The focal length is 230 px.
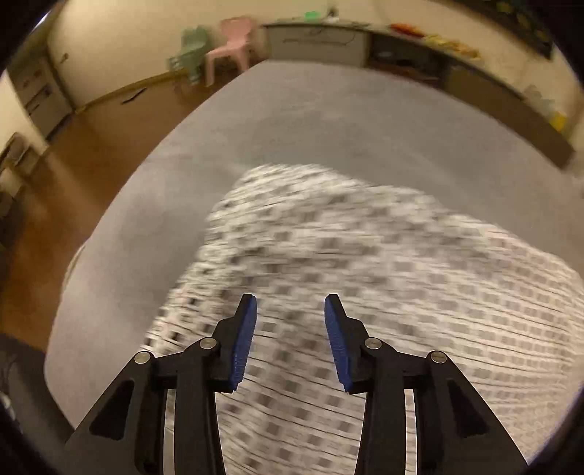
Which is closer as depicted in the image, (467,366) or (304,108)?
(467,366)

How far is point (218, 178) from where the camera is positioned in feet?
0.754

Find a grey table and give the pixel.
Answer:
(310, 121)

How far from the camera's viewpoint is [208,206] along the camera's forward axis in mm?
214

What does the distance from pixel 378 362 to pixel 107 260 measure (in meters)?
0.271

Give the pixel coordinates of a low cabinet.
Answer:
(318, 44)

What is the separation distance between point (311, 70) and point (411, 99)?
0.202 m

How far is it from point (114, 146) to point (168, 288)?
1986 millimetres

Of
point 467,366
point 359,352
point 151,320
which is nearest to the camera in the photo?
point 359,352

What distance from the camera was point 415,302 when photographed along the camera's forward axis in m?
0.139

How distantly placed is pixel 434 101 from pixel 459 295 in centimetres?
37.1

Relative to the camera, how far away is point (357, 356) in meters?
0.071

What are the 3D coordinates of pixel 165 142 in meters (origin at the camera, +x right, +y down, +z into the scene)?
(-0.187, -0.151, 0.278)

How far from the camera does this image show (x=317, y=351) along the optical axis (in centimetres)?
13.2

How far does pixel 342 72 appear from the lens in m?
0.346

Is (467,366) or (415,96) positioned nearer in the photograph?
(467,366)

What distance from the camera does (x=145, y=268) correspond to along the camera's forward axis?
0.188 metres

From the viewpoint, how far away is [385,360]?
6.4cm

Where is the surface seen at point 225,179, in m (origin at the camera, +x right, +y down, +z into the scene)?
(-0.069, -0.068, 0.229)
